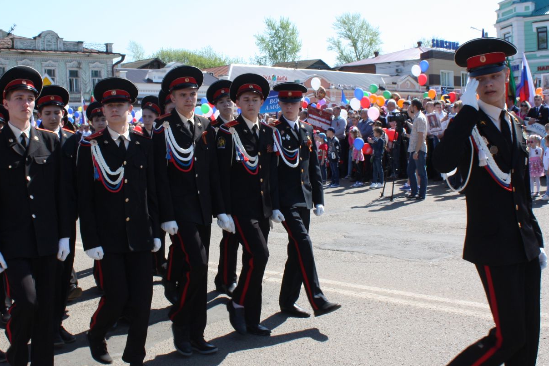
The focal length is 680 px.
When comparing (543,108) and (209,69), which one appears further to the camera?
(209,69)

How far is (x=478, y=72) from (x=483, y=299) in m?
3.18

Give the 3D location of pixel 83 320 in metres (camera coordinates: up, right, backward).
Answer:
(-1.31, -1.82, -6.39)

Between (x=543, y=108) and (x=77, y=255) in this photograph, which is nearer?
(x=77, y=255)

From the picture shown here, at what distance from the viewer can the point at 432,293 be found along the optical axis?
259 inches

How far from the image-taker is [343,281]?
7275mm

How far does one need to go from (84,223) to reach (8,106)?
3.11 feet

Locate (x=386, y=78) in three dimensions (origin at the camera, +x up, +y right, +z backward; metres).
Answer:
(9.61, 10.34, -62.54)

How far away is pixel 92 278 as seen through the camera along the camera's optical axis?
8246mm

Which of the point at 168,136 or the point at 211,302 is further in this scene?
the point at 211,302

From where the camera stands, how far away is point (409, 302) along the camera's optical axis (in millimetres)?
6334

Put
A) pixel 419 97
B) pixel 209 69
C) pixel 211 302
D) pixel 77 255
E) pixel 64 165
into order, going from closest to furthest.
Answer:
pixel 64 165
pixel 211 302
pixel 77 255
pixel 419 97
pixel 209 69

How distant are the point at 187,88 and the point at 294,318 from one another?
2.26m

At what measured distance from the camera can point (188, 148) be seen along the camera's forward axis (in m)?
5.53

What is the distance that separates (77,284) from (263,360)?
346cm

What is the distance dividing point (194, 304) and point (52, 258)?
123 centimetres

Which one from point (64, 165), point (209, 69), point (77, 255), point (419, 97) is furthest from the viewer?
point (209, 69)

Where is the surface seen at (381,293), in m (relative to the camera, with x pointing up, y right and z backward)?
(-1.08, 1.05, -6.69)

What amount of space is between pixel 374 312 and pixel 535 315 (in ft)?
7.98

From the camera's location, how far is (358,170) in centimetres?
1772

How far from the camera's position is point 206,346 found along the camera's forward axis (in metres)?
5.25

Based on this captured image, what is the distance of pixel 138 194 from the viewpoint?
483 centimetres

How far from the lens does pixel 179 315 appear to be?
523cm
